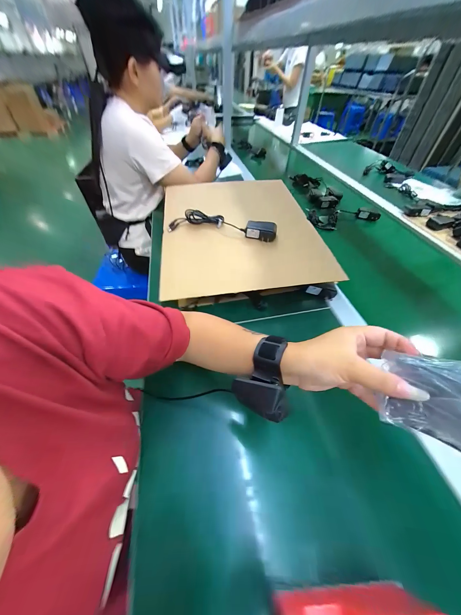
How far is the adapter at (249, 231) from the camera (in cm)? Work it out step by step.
Edge pixels: (170, 222), (277, 234)
Real size ~ 26.6 cm
Size in pixels = sqrt((277 - 170)**2 + (234 - 222)**2) = 108 px
Focal length ~ 210 px
Distance = focal length * real size / size in pixels = 210 * 26.6 / 108 = 51.7 cm
